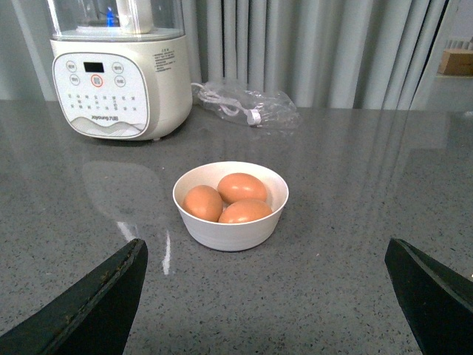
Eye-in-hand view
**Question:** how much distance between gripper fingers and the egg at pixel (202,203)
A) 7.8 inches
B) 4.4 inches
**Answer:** A

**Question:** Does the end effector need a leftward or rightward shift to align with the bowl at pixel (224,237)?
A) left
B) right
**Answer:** A

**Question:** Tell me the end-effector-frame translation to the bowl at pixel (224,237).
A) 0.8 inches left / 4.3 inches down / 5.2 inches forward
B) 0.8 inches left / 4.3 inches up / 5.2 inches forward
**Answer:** A

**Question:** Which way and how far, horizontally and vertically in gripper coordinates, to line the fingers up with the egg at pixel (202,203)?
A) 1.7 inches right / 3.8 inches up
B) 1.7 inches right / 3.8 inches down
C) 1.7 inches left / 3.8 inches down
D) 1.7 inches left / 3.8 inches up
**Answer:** C

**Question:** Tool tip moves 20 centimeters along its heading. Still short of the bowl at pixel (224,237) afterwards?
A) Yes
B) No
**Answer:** B

